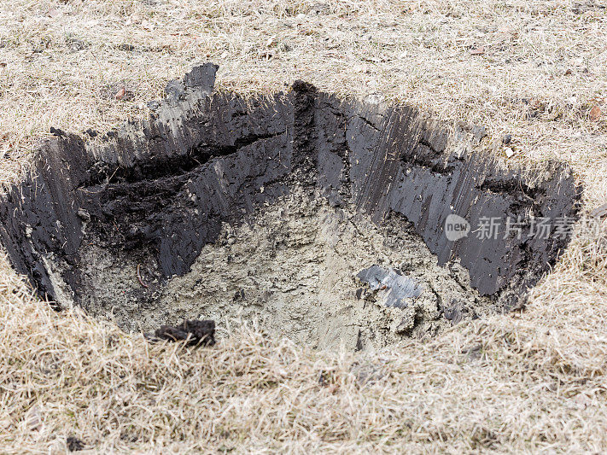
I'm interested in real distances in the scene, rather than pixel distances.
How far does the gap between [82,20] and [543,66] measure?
4801 millimetres

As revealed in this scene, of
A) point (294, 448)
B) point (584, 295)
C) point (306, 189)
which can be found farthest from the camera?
point (306, 189)

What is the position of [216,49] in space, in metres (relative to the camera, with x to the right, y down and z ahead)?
(-0.87, -1.79, 5.17)

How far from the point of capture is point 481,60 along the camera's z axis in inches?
194

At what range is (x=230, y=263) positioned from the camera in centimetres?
465

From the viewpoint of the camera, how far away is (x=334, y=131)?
4616 mm

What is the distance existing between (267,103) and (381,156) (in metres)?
1.10

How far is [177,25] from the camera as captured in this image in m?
5.60

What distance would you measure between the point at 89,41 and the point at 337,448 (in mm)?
4826

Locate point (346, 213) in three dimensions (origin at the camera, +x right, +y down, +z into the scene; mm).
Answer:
(387, -124, 4704)

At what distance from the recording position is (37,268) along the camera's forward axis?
3394 millimetres

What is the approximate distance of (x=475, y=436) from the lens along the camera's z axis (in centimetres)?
222

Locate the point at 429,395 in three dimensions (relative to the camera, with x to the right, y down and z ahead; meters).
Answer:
(0.58, 0.77, 2.39)

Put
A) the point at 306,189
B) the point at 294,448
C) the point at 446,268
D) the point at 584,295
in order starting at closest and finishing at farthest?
1. the point at 294,448
2. the point at 584,295
3. the point at 446,268
4. the point at 306,189

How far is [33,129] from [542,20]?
506cm

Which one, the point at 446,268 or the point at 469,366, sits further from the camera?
the point at 446,268

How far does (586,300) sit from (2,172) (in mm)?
3759

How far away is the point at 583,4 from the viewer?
5.70 metres

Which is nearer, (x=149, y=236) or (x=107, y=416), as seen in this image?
(x=107, y=416)

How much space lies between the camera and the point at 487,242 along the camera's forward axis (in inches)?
150

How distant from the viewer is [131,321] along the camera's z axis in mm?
4167

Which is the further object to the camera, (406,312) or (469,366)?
(406,312)

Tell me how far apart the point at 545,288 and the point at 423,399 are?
3.50 feet
